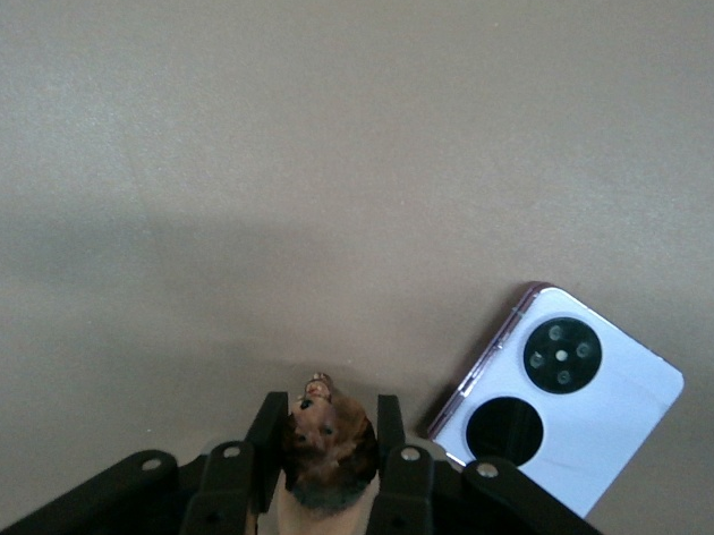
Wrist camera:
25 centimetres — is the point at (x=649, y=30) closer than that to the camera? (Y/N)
Y.
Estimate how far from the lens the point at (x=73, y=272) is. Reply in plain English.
It's roughly 19 centimetres from the lens.
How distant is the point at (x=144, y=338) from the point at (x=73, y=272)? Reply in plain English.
4 centimetres
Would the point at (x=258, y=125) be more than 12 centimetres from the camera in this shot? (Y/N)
Y.
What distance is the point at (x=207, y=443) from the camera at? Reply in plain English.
The point at (x=207, y=443) sits about 20 centimetres away.
